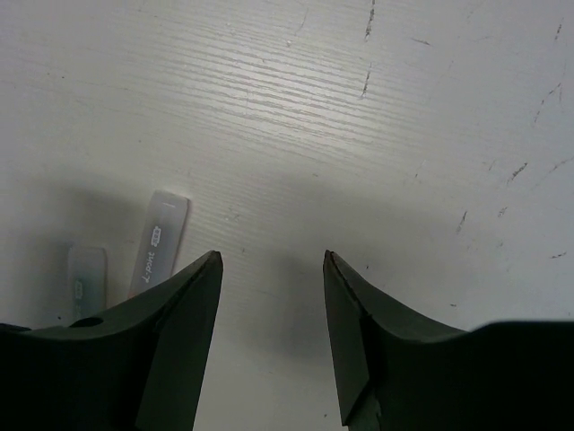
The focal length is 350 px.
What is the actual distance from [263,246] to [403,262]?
0.091 meters

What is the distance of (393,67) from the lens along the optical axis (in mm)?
207

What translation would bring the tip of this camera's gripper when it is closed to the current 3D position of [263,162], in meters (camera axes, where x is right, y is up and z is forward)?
(-0.009, 0.054, 0.073)

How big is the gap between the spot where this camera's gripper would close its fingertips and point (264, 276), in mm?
89

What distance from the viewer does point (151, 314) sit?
81mm

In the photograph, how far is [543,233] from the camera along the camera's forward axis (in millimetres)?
217

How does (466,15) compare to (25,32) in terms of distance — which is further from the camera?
(25,32)

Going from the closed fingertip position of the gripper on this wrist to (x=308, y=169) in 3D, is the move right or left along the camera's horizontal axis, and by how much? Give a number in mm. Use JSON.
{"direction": "right", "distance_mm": 20}

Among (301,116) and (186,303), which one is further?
(301,116)

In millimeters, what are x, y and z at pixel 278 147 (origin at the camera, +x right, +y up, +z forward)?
(-6, 46, 220)

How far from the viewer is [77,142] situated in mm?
229

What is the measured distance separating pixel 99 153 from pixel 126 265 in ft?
0.254

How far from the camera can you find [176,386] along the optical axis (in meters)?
0.089

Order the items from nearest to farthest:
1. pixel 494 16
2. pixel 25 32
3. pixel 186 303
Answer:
pixel 186 303
pixel 494 16
pixel 25 32

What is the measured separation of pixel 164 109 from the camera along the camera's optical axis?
0.725ft

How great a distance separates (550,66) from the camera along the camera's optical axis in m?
0.201

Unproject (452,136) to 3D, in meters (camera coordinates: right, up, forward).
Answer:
(0.100, 0.051, 0.211)

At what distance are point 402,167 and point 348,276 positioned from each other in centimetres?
12.6

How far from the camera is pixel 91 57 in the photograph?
219mm

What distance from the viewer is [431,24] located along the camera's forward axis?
0.660 ft

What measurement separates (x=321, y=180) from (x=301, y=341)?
0.111 meters

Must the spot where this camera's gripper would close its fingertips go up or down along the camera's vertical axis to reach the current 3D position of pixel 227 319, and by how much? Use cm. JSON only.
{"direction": "down", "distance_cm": 5.1}

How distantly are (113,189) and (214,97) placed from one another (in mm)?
91

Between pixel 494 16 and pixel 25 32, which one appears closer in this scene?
pixel 494 16

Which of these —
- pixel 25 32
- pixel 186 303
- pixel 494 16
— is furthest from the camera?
pixel 25 32

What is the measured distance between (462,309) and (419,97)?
5.44 inches

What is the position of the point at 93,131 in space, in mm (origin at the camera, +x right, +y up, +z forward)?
(-126, 58, 227)
